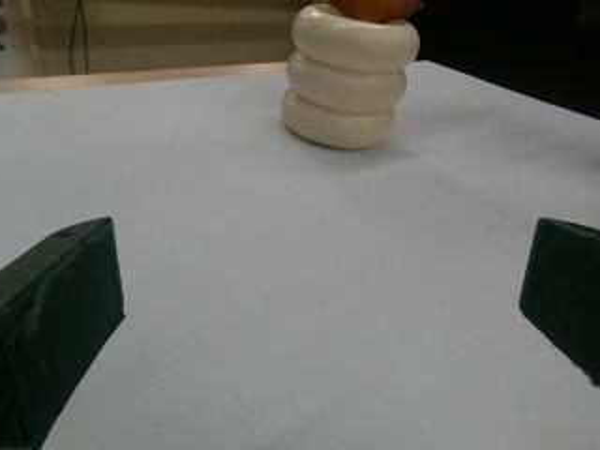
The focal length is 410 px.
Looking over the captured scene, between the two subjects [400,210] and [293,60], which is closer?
[400,210]

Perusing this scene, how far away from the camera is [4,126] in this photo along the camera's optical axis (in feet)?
0.97

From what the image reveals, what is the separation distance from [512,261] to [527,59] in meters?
0.80

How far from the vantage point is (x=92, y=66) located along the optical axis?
1401mm

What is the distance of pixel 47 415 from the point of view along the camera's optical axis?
6.4 cm

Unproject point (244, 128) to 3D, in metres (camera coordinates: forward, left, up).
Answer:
(0.364, 0.050, 0.087)

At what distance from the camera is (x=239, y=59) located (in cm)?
164.7

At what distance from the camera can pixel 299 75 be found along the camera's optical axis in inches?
13.15

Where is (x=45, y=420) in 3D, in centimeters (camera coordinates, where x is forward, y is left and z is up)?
(6.4, 4.2, -3.2)

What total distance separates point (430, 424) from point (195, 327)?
0.10m

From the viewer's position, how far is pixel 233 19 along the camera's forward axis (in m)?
1.55

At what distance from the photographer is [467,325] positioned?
0.21 meters

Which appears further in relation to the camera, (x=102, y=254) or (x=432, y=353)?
(x=432, y=353)

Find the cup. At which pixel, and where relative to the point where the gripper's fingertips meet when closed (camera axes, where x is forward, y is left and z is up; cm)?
(351,77), offset (20.3, -3.6, 11.5)

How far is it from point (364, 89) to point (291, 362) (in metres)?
0.23

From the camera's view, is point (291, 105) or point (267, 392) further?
point (291, 105)

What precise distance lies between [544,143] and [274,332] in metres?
0.41

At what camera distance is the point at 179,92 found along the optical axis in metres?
0.41
